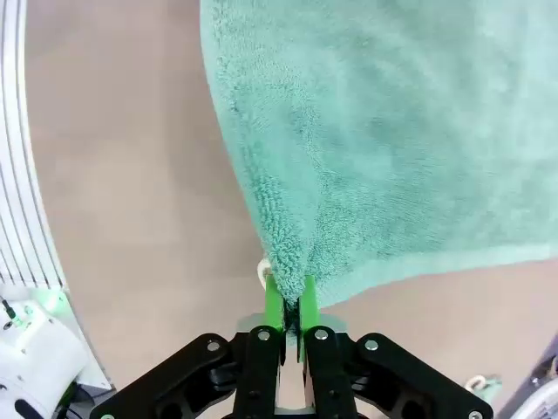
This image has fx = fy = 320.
Question: the depth at the towel at (392,148)? Tell me briefly.
Answer: Depth: 6.9 inches.

Question: the depth at the point at (543,283)? Tell me briefly.
Answer: Depth: 10.2 inches.

Question: the depth at the point at (422,157)? Tell me briefly.
Answer: Depth: 7.0 inches.

Question: the depth at the point at (187,383)? Tell me briefly.
Answer: Depth: 3.4 inches.

Question: the depth at the point at (195,266)? Tell me briefly.
Answer: Depth: 8.8 inches.

Question: the depth at the point at (551,277)? Tell me briefly.
Answer: Depth: 10.1 inches.

Question: What's the distance from my viewpoint to the point at (372,22)? Tell me briefly.
Answer: 5.9 inches, roughly.

Question: distance from camera to the point at (453,46)? Tell me briefly.
Answer: Estimated at 6.3 inches.

